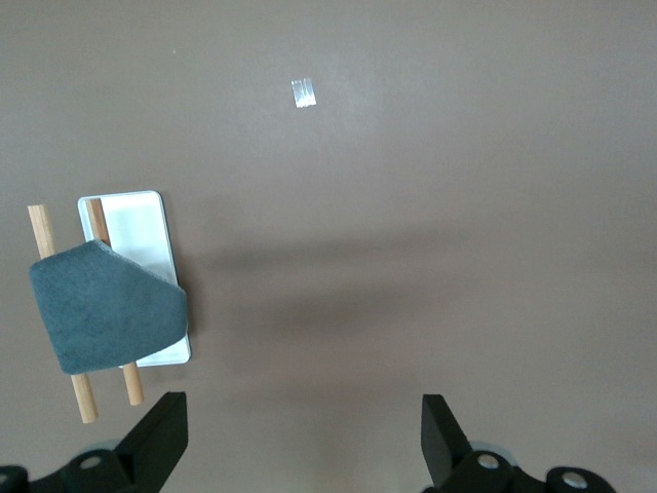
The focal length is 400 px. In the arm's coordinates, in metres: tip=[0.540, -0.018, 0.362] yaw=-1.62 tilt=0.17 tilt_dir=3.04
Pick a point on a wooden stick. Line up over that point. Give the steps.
Wooden stick: pixel (39, 216)
Spot straight below the gripper: (326, 226)
Gap right in the picture ~ -0.279 m
Gap up in the picture ~ 0.040 m
Picture right, in the arm's axes = (cos(yaw), sin(yaw)) = (cos(-1.62), sin(-1.62)) = (-0.049, -0.999)
Picture up, in the arm's axes = (-sin(yaw), cos(yaw)) = (0.999, -0.049)
Move = gap right * picture right + gap up * picture up = -0.279 * (-0.049, -0.999) + 0.040 * (0.999, -0.049) = (0.054, 0.277) m
New position = tip + move = (0.540, -0.018) + (0.054, 0.277) = (0.594, 0.259) m
Length of the move = sqrt(0.054**2 + 0.277**2) = 0.282 m
Already lined up (within 0.02 m)? 0.282 >= 0.02, so no
